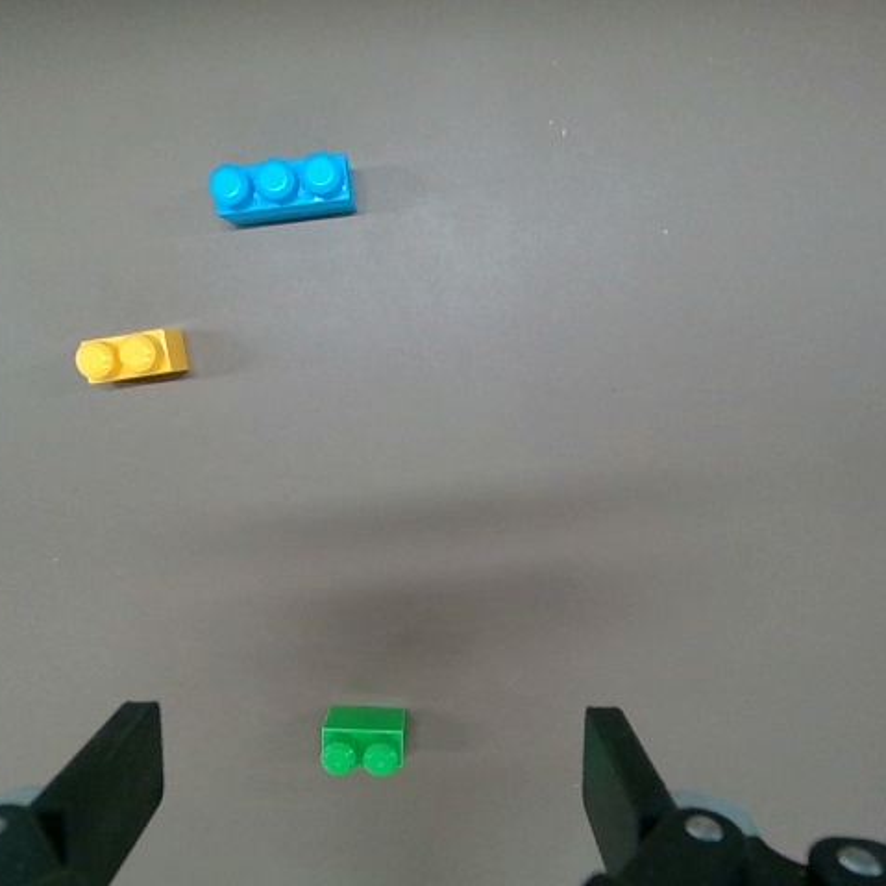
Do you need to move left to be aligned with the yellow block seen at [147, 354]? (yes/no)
yes
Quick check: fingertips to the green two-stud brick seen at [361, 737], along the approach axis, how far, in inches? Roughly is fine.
I'd say 14 inches.
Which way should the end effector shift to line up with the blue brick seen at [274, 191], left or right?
left
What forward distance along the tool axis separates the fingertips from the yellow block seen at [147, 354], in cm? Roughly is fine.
I'd say 34 centimetres.
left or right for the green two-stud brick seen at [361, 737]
Left for the green two-stud brick seen at [361, 737].
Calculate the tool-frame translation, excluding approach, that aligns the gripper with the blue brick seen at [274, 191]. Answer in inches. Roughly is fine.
The alignment correction needed for the blue brick seen at [274, 191] in the gripper's own frame is 4 inches to the left and 8 inches up.
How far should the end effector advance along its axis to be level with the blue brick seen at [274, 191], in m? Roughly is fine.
I'd say 0.33 metres.
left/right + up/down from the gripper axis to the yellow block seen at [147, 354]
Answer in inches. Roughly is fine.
You'd move 7 inches to the left and 4 inches up.
